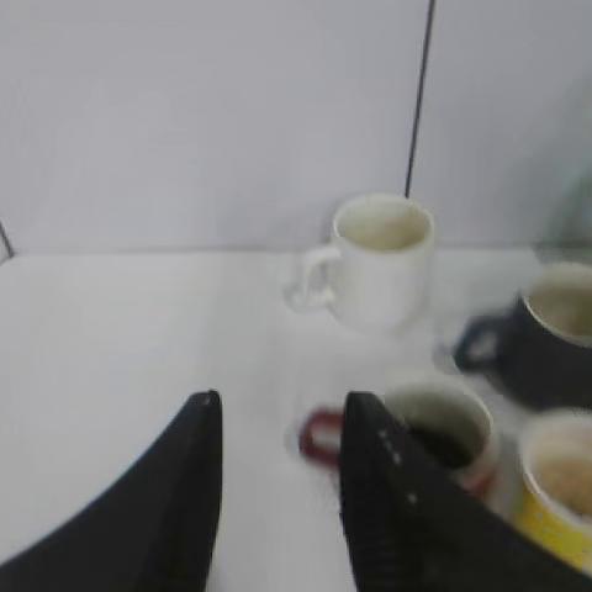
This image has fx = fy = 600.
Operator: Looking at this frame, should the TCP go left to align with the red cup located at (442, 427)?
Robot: no
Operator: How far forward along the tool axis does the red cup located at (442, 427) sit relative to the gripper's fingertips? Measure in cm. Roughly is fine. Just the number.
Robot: 23
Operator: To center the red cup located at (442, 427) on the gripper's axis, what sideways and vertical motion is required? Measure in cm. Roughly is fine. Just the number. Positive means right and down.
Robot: [11, 15]
